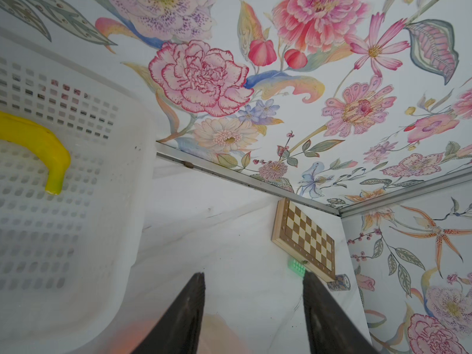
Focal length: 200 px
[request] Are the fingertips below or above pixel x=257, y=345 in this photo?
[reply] Above.
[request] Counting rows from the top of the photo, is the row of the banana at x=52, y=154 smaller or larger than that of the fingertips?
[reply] Smaller.
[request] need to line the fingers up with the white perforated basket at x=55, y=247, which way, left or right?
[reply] Left.
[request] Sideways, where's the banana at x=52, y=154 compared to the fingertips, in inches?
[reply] Left by 10.3 in.
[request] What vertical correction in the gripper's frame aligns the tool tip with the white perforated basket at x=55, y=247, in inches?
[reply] Down by 3.9 in.
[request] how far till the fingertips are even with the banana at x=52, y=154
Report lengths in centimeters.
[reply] Approximately 17.6 cm.
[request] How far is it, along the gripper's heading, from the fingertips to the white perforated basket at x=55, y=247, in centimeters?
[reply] Approximately 11.6 cm.
